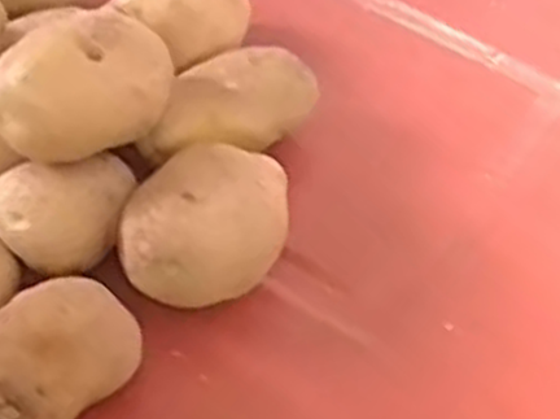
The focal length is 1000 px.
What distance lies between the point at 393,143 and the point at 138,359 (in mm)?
177

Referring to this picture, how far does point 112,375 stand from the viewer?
1.273 feet

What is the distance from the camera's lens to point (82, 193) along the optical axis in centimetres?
41.3

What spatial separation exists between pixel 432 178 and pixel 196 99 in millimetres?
122

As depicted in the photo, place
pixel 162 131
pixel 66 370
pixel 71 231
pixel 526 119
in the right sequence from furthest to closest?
pixel 526 119
pixel 162 131
pixel 71 231
pixel 66 370

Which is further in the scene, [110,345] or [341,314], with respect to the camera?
[341,314]

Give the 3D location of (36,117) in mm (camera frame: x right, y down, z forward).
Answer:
(-94, -36, 395)

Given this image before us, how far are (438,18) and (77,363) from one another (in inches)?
11.79

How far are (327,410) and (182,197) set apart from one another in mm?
107

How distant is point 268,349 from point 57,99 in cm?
13.5

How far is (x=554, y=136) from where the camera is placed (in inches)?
20.04

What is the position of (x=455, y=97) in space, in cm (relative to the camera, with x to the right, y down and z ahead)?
(9.3, -5.9, 52.5)

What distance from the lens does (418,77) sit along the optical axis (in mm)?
533

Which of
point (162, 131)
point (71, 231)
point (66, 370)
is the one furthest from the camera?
point (162, 131)

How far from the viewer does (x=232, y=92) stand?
45.8cm

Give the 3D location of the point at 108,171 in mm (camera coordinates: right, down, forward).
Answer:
(-73, -16, 433)

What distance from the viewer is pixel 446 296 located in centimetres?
44.5

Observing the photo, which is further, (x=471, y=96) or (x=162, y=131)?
(x=471, y=96)

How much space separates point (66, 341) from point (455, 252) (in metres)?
0.18

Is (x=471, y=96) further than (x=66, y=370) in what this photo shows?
Yes

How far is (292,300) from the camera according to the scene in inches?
17.25

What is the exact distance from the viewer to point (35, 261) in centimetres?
41.4

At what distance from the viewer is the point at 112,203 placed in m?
0.42
